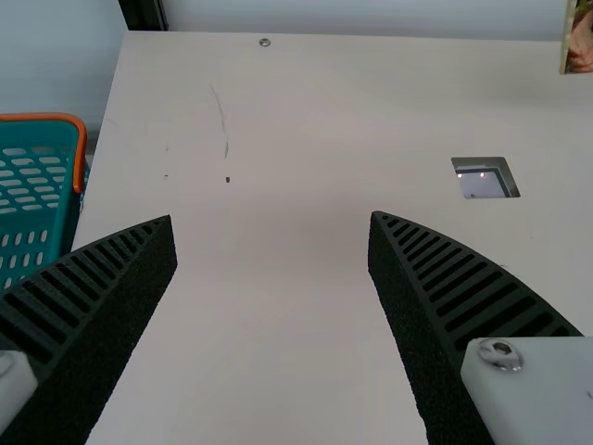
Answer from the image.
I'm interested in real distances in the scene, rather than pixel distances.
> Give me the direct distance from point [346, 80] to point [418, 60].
101 mm
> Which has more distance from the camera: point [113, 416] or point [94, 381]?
Point [113, 416]
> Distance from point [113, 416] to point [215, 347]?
79 mm
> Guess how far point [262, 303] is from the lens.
288 mm
